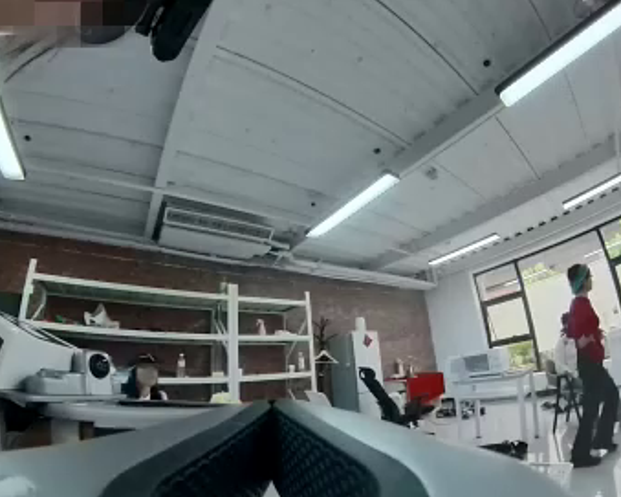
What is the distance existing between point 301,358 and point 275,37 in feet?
10.00

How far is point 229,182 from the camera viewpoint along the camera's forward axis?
270.3cm

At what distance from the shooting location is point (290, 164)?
2.57 meters

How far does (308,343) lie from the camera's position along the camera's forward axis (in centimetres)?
333.2

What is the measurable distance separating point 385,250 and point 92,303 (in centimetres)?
439.7

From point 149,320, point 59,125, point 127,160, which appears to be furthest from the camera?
point 149,320

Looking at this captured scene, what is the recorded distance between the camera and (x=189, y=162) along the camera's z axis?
2.35 metres

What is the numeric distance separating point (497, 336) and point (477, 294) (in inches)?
37.65

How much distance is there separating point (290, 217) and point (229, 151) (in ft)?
3.87

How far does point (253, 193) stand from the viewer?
292.3 cm

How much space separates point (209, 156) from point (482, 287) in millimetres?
5753

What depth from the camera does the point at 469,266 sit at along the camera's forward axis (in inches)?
219.14

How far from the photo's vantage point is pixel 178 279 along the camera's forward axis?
3.18m

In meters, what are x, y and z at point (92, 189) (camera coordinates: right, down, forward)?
(-2.263, -0.656, 2.376)

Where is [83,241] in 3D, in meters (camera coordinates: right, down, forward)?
(-2.663, -0.123, 2.646)

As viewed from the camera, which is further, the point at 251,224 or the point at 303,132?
the point at 251,224

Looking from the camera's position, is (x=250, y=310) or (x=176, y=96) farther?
(x=250, y=310)

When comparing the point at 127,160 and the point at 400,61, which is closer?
the point at 400,61

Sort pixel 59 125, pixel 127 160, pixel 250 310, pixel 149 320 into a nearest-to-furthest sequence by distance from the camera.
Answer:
pixel 59 125 → pixel 127 160 → pixel 149 320 → pixel 250 310

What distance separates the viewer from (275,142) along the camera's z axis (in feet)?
7.54

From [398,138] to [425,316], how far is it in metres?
4.83

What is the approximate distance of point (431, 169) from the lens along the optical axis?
2.84 meters

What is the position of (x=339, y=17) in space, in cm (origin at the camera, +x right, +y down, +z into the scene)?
(20.5, -136.5, 139.9)
